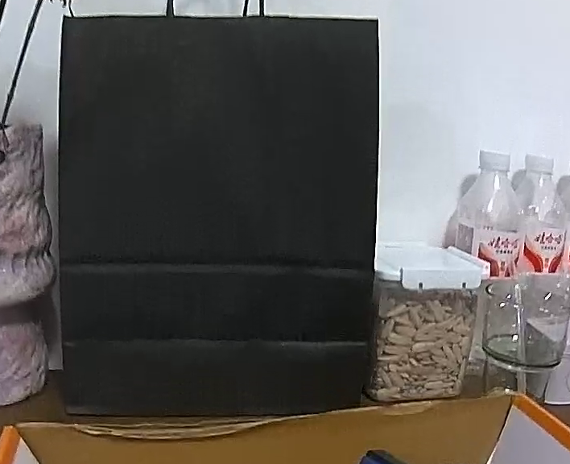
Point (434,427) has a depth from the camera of 37 cm.
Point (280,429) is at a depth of 35 cm.
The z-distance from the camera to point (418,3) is 59 cm.
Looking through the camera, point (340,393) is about 51 cm away.
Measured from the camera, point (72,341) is 46 cm away.
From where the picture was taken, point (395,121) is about 60 cm away.
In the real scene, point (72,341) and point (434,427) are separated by 29 cm, point to point.
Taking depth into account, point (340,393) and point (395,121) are 28 cm apart.
